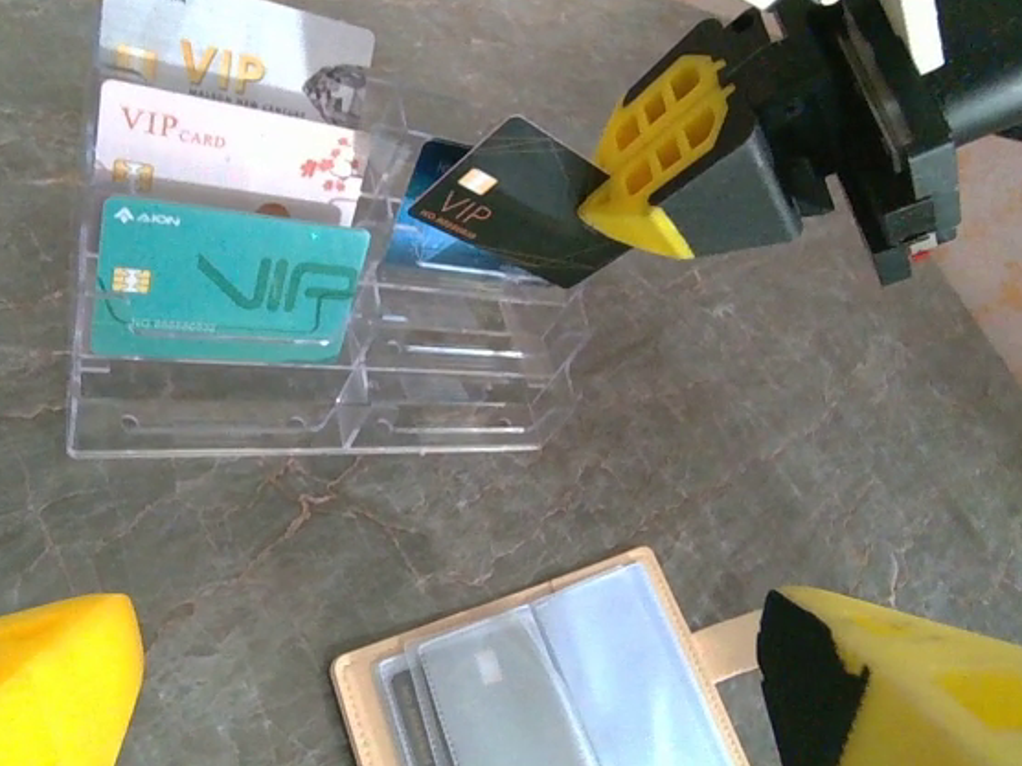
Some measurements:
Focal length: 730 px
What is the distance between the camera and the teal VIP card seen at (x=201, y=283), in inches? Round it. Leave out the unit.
9
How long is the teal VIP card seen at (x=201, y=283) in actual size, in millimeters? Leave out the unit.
85
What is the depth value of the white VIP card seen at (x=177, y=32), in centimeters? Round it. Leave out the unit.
22
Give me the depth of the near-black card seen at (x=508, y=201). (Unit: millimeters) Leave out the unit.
247
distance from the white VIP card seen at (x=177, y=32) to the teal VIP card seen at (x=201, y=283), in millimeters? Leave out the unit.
78
